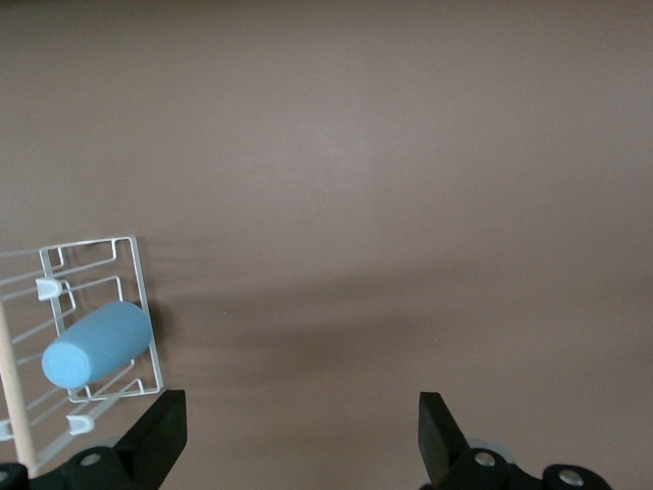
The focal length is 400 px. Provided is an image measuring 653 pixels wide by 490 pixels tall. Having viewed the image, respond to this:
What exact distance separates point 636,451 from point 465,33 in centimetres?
63.6

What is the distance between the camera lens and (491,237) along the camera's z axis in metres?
0.54

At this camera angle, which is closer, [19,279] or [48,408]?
[19,279]

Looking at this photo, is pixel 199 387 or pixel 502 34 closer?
pixel 502 34

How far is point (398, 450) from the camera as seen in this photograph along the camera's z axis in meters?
0.58

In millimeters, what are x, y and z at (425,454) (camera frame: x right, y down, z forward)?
(34, 72, 138)

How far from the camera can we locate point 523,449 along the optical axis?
0.57m

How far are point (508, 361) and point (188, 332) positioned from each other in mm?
459

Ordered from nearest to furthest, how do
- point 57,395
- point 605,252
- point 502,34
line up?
1. point 502,34
2. point 605,252
3. point 57,395

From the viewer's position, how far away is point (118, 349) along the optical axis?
0.47 m

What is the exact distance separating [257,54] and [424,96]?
0.23 meters

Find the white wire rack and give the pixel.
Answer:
[134, 255]

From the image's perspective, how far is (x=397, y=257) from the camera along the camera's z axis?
54.3 cm

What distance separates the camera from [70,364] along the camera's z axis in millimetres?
420

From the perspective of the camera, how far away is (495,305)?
54.9cm

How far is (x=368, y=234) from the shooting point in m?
0.54

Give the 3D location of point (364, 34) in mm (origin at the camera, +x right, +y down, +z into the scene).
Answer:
(45, -277, 506)

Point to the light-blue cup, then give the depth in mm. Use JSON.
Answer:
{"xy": [97, 345], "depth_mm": 443}

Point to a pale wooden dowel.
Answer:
[11, 377]

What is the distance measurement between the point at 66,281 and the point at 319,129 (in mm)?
415
